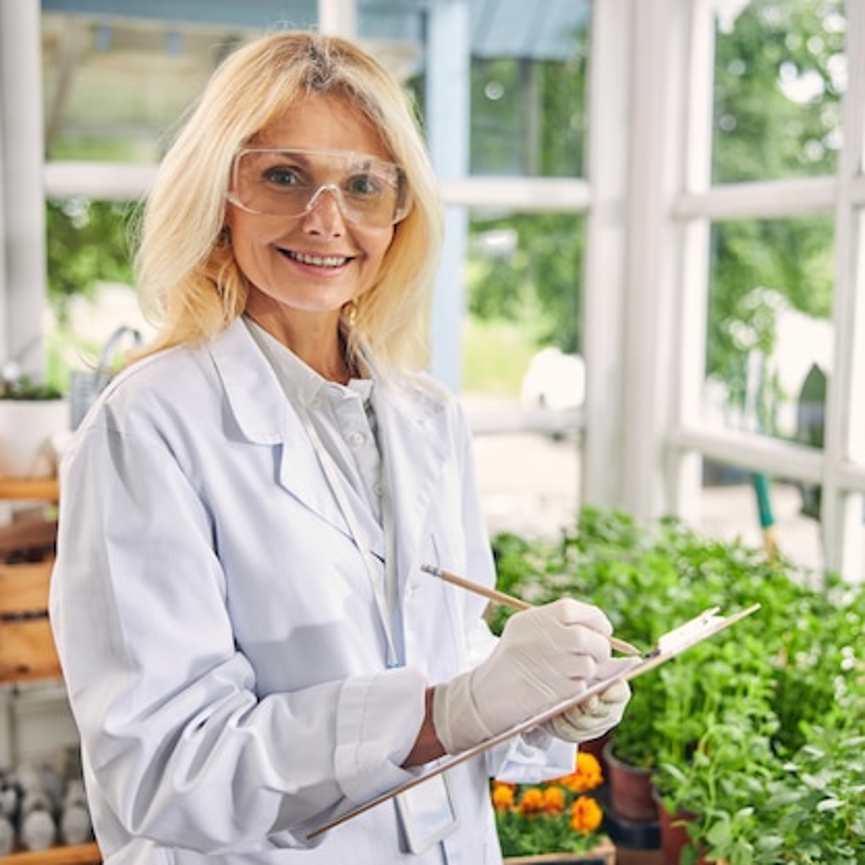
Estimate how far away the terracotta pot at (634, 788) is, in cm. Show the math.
Edges: (611, 743), (623, 818)
Actual span ≈ 12.8 cm
Span in pixels = √((623 − 611)² + (818 − 743)²) = 76 px
Focal length ≈ 1240 px
Depth = focal length × actual span ÷ span in pixels = 1240 × 12.8 ÷ 76 = 208.8 cm
